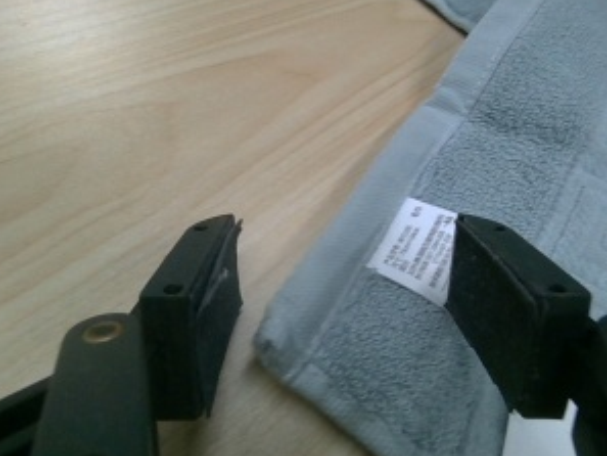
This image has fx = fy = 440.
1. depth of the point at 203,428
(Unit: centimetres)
Close to 9.5 centimetres.
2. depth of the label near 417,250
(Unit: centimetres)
Close to 10.7 centimetres.
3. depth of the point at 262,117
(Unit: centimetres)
Close to 14.6 centimetres.
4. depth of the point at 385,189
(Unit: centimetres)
Close to 11.9 centimetres.
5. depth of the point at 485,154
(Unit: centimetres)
Close to 14.3 centimetres.
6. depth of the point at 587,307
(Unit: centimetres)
Close to 6.5 centimetres.
